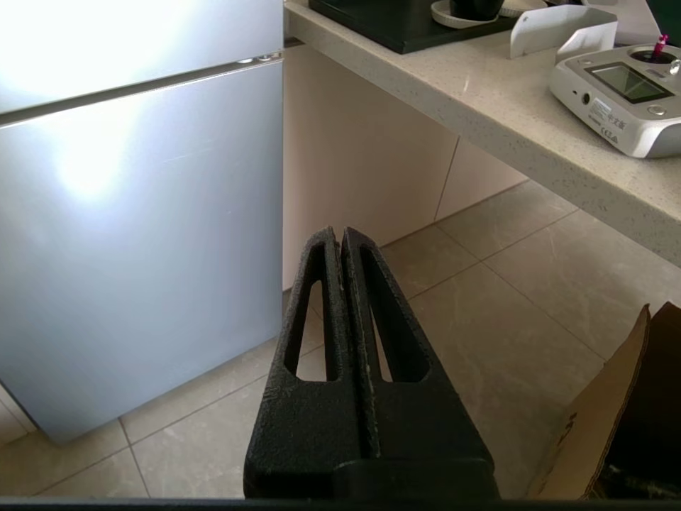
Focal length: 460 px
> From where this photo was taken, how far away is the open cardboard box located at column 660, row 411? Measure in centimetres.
105.2cm.
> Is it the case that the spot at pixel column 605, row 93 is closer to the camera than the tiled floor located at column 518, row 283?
Yes.
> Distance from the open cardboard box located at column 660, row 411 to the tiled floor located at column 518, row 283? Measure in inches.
21.7in.
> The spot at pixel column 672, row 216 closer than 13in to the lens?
No.
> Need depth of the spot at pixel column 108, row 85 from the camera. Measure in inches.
24.0in.
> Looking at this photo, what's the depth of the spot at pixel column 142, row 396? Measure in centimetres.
106.8cm.
